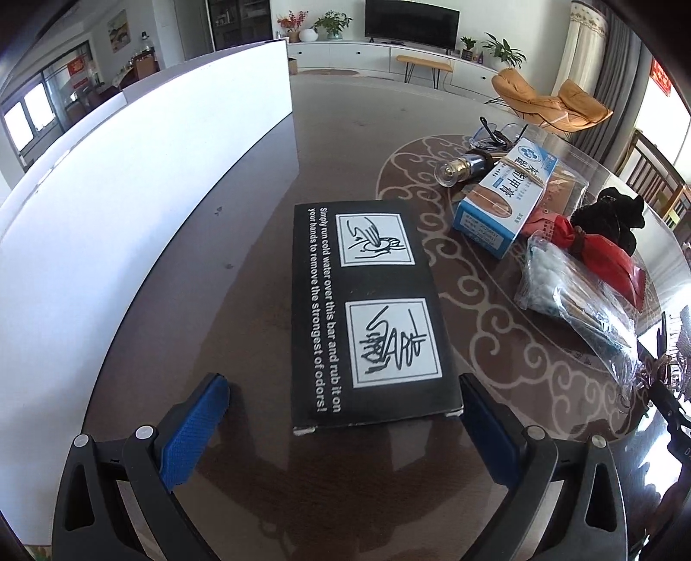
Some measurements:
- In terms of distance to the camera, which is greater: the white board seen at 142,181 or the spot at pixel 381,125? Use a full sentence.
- Of the white board seen at 142,181 and the spot at pixel 381,125, the camera is farther from the spot at pixel 381,125.
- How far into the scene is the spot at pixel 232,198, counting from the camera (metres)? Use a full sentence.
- The range from the camera to the spot at pixel 232,198 is 0.176 metres.
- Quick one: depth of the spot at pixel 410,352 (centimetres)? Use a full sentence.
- The spot at pixel 410,352 appears at a camera distance of 9.7 centimetres.
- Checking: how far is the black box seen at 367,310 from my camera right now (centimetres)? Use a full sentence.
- From the lens, the black box seen at 367,310 is about 10.6 centimetres away.
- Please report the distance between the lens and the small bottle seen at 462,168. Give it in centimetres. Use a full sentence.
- The z-distance from the camera to the small bottle seen at 462,168 is 16.8 centimetres.
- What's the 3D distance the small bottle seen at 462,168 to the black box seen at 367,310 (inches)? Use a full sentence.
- The small bottle seen at 462,168 and the black box seen at 367,310 are 5.6 inches apart.
